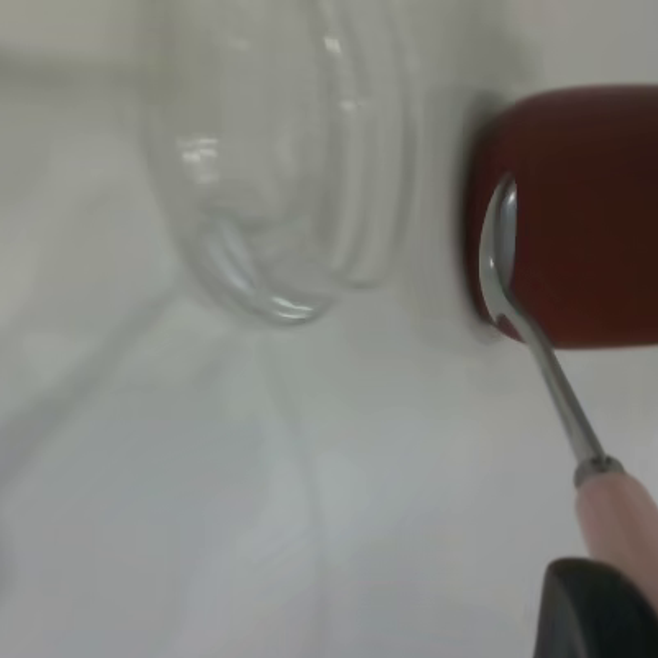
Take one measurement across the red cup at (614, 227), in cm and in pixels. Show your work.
True size ≈ 8.7 cm
Opposite edges: (614, 87), (614, 345)
Apparent size = 345 − 87 = 258 px
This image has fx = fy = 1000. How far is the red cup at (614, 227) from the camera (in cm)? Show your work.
Distance from the camera = focal length × true size ÷ apparent size = 1000 × 8.7 ÷ 258 = 33.7 cm
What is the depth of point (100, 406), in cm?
19.5
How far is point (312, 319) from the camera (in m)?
0.268
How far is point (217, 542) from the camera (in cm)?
23.3
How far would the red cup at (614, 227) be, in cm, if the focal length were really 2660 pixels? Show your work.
Distance from the camera = focal length × true size ÷ apparent size = 2660 × 8.7 ÷ 258 = 89.7 cm
